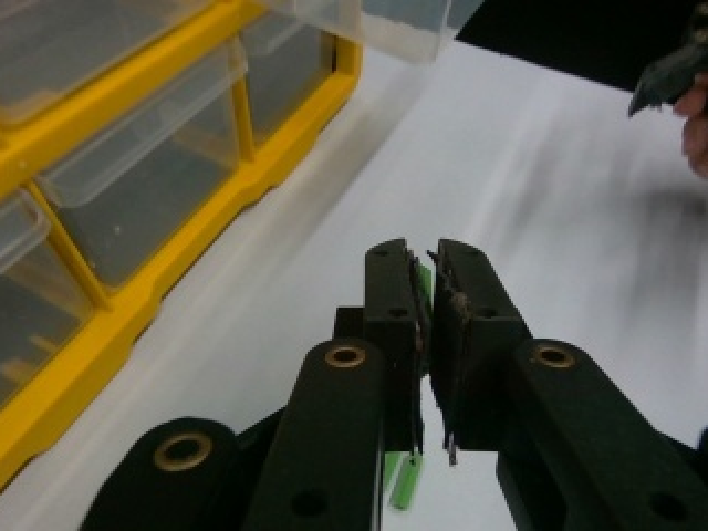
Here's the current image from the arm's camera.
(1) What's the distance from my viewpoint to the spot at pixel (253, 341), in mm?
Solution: 253 mm
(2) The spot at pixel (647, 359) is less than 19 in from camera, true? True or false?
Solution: true
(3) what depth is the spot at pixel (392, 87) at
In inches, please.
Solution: 15.8 in
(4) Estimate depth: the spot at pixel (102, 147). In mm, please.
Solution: 185 mm
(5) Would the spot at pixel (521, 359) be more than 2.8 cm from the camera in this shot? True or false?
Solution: true
